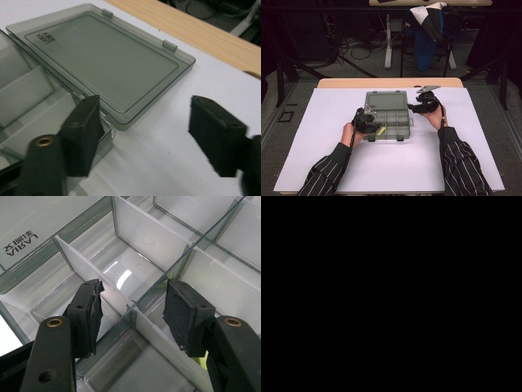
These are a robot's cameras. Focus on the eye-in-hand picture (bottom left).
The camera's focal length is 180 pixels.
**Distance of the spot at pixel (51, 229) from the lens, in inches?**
Approximately 6.3 inches.

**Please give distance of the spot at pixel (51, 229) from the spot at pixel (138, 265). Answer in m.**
About 0.090 meters.

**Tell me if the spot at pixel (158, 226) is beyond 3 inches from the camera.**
yes

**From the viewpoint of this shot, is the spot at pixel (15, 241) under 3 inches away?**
no

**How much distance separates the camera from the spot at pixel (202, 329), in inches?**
Around 2.7 inches.

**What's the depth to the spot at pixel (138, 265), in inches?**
Around 5.6 inches.

